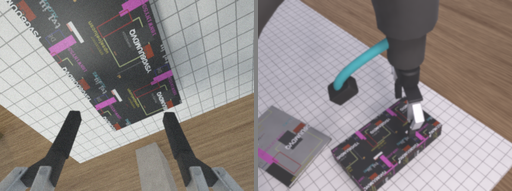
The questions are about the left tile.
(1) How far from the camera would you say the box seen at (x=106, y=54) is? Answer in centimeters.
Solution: Close to 14.7 cm.
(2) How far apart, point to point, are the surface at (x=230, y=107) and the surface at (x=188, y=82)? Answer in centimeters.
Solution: Just about 123.8 cm.
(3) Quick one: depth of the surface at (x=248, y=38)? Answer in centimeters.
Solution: The depth is 19.1 cm.
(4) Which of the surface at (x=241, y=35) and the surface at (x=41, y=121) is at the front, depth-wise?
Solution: The surface at (x=241, y=35) is the nearer one.
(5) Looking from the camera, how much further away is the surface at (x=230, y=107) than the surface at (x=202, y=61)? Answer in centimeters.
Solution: Just about 97.2 cm.
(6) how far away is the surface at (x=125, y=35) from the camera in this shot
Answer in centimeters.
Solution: Looks like 13.8 cm.
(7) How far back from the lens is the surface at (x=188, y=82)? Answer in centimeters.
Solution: I'd say 22.1 cm.
